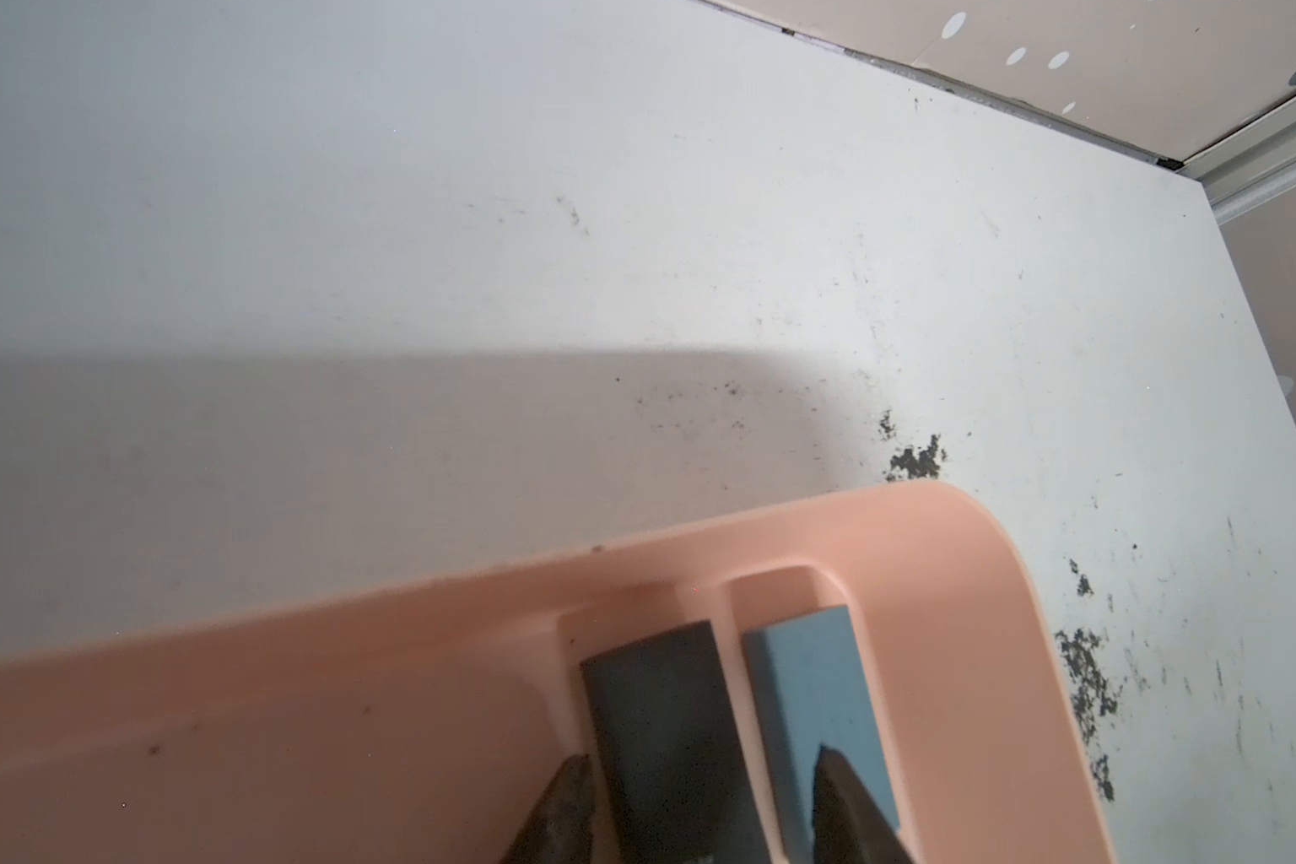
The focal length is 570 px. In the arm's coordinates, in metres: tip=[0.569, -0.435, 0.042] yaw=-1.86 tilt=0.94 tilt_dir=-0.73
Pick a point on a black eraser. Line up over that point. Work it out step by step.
Black eraser: pixel (696, 859)
Going straight down, the gripper lands at: (682, 772)
Offset right in the picture ≈ 0.004 m
Offset up in the picture ≈ -0.013 m
Picture right, in the arm's axes = (cos(yaw), sin(yaw)) = (cos(-1.86), sin(-1.86)) = (-0.285, -0.958)
Picture up, in the arm's axes = (-sin(yaw), cos(yaw)) = (0.958, -0.285)
Move = offset right × picture right + offset up × picture up = 0.004 × (-0.285, -0.958) + (-0.013) × (0.958, -0.285) = (-0.014, 0.000) m
New position = tip + move = (0.569, -0.435) + (-0.014, 0.000) = (0.555, -0.435) m
Distance to move = √((-0.014)² + 0.000²) = 0.014 m
Lined up before the move (within 0.02 m)? 0.014 < 0.02, so yes
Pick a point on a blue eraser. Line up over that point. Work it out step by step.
Blue eraser: pixel (814, 704)
Going straight down, the gripper lands at: (682, 772)
Offset right in the picture ≈ 0.031 m
Offset up in the picture ≈ 0.009 m
Picture right, in the arm's axes = (cos(yaw), sin(yaw)) = (cos(-1.86), sin(-1.86)) = (-0.285, -0.958)
Picture up, in the arm's axes = (-sin(yaw), cos(yaw)) = (0.958, -0.285)
Move = offset right × picture right + offset up × picture up = 0.031 × (-0.285, -0.958) + 0.009 × (0.958, -0.285) = (0.000, -0.032) m
New position = tip + move = (0.569, -0.435) + (0.000, -0.032) = (0.569, -0.467) m
Distance to move = √(0.000² + (-0.032)²) = 0.032 m
Lined up before the move (within 0.02 m)? 0.032 ≥ 0.02, so no
